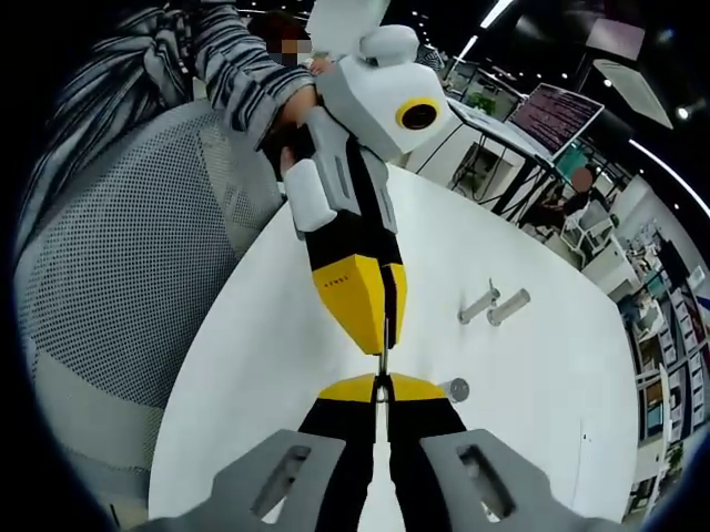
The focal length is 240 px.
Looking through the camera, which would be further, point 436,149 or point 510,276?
point 436,149

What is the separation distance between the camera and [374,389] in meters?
0.094

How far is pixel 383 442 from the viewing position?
0.164 metres

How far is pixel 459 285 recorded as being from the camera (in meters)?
0.304

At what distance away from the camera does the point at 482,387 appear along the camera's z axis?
221 millimetres

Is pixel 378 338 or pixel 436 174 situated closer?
pixel 378 338

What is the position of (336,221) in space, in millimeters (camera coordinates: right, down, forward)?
(-14, -22, 99)

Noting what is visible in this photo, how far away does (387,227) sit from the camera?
0.474 ft

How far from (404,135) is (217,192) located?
19.6 cm

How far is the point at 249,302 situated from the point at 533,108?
87.6 centimetres

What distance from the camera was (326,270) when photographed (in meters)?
0.101

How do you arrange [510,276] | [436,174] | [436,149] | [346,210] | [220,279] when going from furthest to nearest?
[436,174], [436,149], [510,276], [220,279], [346,210]

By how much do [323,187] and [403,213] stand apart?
0.914ft

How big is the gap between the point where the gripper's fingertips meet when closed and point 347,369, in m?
0.081

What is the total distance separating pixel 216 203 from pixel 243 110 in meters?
0.114

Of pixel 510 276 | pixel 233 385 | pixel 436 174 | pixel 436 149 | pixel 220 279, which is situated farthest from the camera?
pixel 436 174

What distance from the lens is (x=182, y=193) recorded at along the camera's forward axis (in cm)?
16.0

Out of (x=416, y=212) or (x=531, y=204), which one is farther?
(x=531, y=204)

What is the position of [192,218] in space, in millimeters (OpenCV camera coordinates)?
(-174, -52, 180)

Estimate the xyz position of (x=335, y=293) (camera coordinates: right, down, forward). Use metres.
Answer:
(-0.015, 0.010, 0.102)

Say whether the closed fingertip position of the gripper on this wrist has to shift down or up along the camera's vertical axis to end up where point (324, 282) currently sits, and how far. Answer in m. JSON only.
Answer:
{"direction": "up", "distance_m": 0.057}

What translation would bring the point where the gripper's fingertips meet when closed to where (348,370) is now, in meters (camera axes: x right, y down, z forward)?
(-0.022, 0.027, 0.072)

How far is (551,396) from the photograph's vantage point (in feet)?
0.769

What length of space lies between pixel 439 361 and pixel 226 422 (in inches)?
8.41

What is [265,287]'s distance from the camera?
0.220 m

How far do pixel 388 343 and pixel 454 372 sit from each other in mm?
150

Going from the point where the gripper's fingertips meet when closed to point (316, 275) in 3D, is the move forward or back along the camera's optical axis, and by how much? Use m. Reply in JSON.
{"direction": "back", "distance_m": 0.022}
